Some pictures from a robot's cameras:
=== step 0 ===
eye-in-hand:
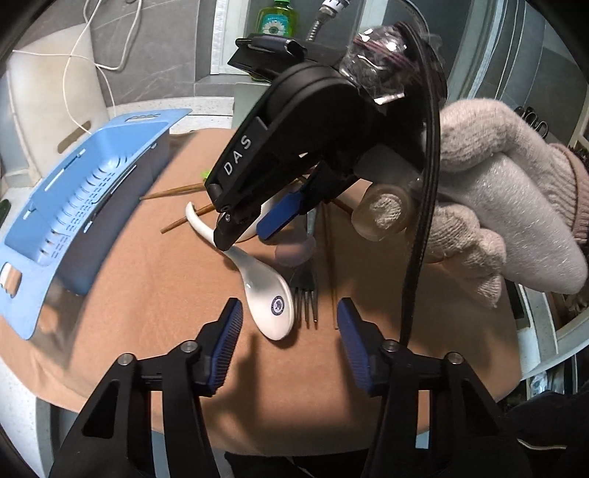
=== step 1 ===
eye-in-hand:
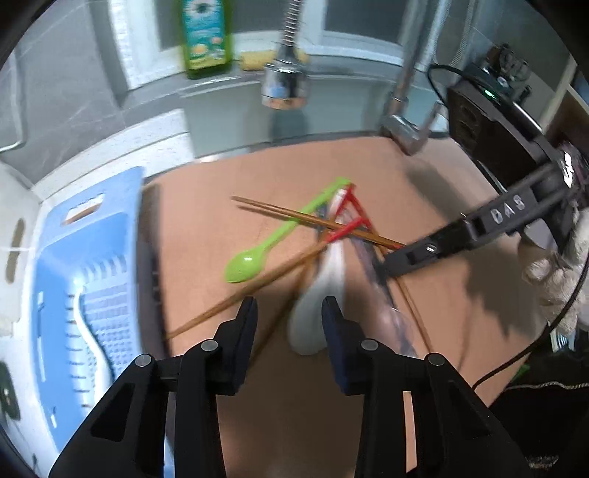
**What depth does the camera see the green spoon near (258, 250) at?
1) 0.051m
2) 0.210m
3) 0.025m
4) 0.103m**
2) 0.210m

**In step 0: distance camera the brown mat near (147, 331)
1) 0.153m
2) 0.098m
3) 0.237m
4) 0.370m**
1) 0.153m

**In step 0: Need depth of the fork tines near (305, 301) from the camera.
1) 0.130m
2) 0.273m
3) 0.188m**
3) 0.188m

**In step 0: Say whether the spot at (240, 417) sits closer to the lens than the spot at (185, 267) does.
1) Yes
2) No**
1) Yes

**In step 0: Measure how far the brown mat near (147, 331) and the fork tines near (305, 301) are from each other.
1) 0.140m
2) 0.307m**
1) 0.140m

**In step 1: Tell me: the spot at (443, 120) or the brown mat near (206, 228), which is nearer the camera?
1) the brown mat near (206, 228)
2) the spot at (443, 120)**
1) the brown mat near (206, 228)

